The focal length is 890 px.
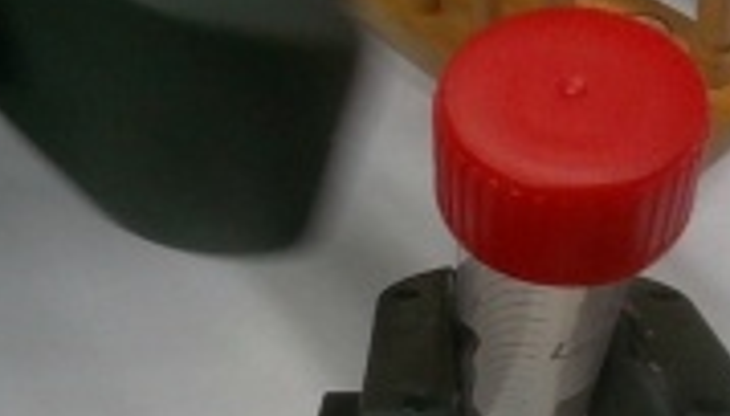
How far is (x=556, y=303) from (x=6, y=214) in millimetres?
250

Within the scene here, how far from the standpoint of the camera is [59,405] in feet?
0.782

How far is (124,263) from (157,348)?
0.110 feet

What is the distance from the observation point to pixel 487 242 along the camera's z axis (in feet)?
0.208

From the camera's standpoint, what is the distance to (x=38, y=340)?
0.831 ft

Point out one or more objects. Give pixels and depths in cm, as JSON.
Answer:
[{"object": "tube", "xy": [548, 250], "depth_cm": 6.2}]

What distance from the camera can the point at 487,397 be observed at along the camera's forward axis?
0.284ft

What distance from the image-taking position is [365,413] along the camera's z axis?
7.5cm

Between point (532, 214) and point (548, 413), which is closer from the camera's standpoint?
point (532, 214)

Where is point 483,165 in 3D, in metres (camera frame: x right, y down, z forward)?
(0.008, -0.003, 0.059)

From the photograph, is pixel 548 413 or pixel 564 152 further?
pixel 548 413

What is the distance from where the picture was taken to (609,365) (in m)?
0.087

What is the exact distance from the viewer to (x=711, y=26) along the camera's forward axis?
24.8cm

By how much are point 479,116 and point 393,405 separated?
0.093 ft

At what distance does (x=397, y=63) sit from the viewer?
31.2cm

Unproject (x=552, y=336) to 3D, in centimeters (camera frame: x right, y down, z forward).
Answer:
(1.7, 1.1, 7.6)
